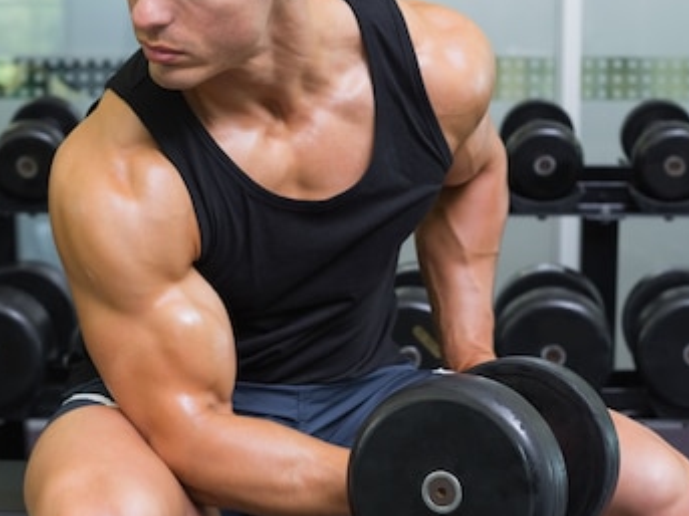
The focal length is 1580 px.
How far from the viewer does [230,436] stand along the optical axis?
5.39ft

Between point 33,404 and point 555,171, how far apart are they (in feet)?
4.06

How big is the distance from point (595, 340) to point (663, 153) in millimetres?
601

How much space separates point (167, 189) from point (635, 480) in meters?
0.59

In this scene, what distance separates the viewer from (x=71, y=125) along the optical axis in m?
3.79

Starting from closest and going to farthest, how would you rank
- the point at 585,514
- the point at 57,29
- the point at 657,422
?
the point at 585,514 → the point at 657,422 → the point at 57,29

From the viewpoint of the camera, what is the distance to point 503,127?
390 centimetres

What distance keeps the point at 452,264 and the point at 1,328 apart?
115 cm

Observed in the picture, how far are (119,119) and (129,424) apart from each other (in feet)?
1.09

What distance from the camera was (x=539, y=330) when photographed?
298cm

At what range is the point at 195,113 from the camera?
175cm

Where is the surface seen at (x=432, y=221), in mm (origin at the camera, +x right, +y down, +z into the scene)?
(113, -46, 2028)

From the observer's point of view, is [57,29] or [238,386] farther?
[57,29]

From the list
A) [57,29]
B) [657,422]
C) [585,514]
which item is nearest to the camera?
[585,514]

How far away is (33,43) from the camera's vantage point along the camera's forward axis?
4.34 meters

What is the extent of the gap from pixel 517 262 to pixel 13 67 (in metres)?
1.50

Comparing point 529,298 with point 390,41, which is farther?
point 529,298

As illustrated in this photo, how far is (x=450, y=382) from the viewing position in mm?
1484

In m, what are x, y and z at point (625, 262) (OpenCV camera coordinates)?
(0.79, 0.01, 4.45)

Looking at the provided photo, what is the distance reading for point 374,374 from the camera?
6.35 feet

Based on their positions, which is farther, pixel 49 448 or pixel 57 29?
pixel 57 29

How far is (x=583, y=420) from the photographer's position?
1.57 m

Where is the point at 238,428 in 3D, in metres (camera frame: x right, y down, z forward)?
(-0.11, 0.18, 1.66)
